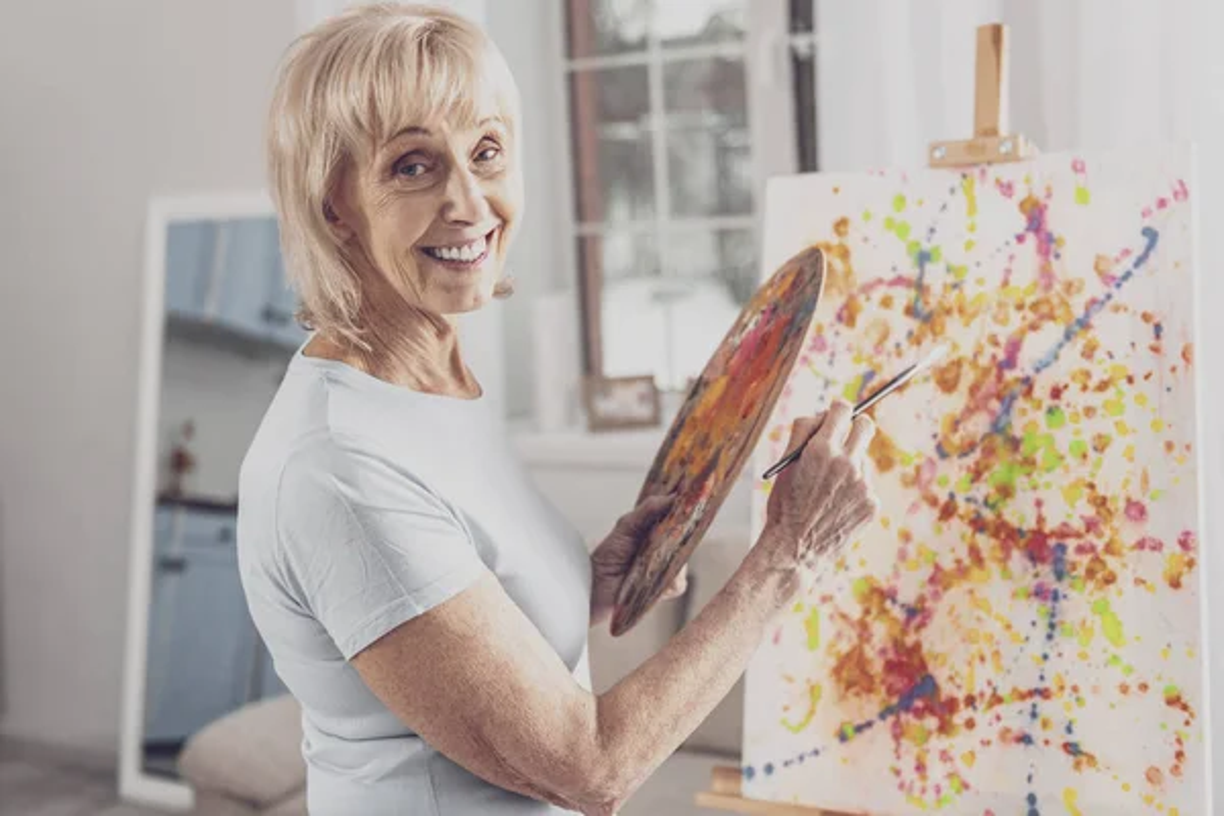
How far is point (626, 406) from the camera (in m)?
3.209
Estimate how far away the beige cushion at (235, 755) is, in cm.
257.2
